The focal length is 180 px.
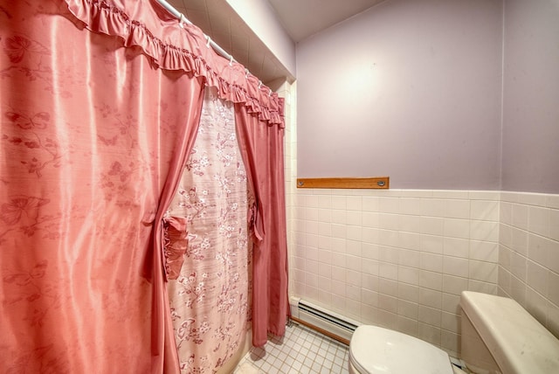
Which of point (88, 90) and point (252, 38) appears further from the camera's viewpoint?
point (252, 38)

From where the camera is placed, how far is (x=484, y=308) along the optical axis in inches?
27.7

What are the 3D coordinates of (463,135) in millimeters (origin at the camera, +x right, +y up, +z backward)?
(977, 276, -935)

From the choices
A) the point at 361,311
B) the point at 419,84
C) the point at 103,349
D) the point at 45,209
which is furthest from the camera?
the point at 361,311

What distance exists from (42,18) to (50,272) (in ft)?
2.12

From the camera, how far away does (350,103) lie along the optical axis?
122 cm

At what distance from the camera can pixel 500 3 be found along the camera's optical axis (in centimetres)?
86

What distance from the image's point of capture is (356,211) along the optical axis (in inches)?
47.9

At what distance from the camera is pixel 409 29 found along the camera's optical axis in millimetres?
1044

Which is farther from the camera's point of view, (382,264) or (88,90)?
(382,264)

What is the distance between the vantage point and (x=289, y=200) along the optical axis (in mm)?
1484

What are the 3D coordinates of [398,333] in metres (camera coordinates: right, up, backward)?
(0.62, -0.77, -0.92)

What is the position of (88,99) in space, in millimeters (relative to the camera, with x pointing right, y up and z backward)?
(-568, 261, -523)

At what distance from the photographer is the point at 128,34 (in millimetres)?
584

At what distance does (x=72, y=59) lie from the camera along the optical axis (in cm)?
50

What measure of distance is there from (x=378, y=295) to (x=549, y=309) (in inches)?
26.8

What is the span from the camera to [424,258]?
1024 mm

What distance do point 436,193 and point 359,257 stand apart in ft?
1.96

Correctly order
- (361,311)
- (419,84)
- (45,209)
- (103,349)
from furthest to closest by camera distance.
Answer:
1. (361,311)
2. (419,84)
3. (103,349)
4. (45,209)

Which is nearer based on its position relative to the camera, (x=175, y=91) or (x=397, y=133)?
(x=175, y=91)

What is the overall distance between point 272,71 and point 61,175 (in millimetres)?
1334

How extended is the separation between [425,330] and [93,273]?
1.62 metres

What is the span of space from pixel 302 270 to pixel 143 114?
1.42m
